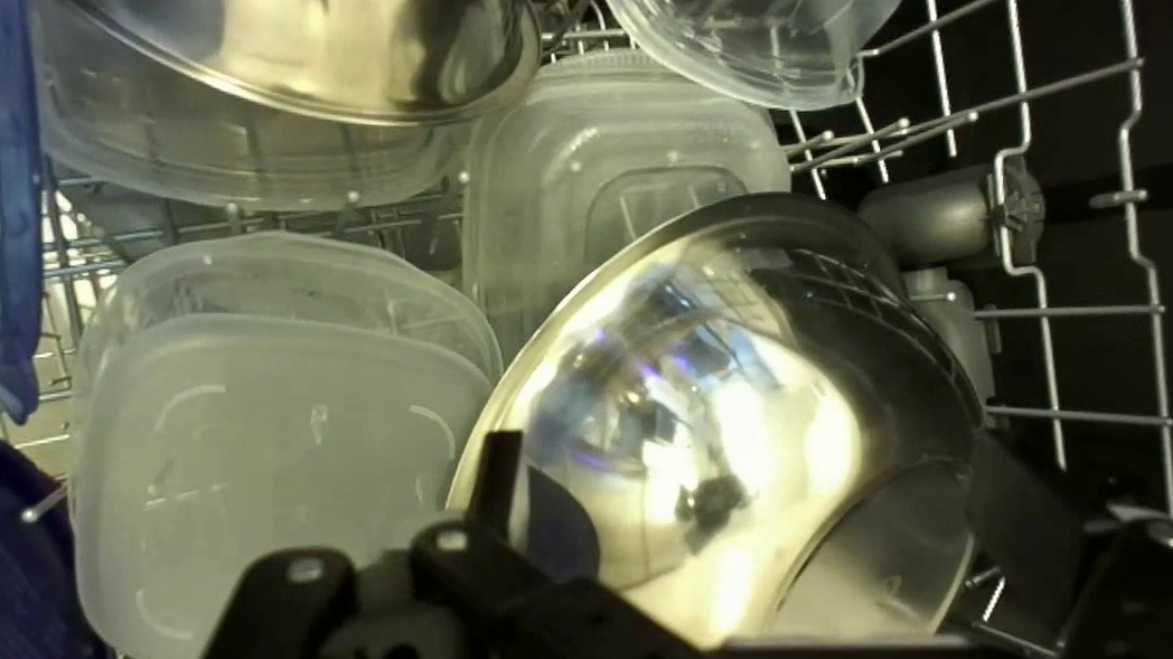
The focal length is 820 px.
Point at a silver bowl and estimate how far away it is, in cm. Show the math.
Pixel: (384, 54)
Opposite edges: (148, 54), (537, 54)
Size in the image = 537 − 148 = 389 px
Actual size ≈ 14.4 cm
Distance = focal length × actual size / size in the image = 820 × 14.4 / 389 = 30.4 cm
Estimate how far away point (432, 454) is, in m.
0.329
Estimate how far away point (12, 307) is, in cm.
23.8
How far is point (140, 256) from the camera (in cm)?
33.2
